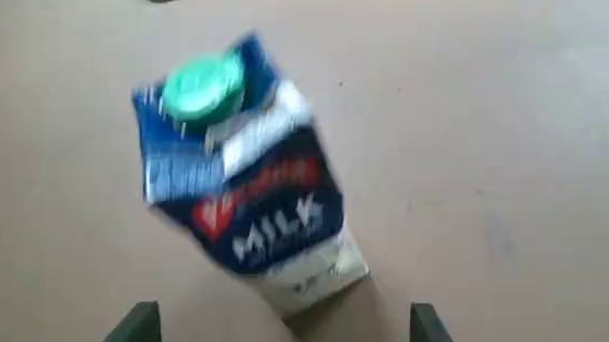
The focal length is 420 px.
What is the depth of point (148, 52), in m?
0.483
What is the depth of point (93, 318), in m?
0.328
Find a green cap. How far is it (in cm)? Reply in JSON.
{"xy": [205, 91], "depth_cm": 17.0}
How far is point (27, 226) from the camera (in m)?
0.383
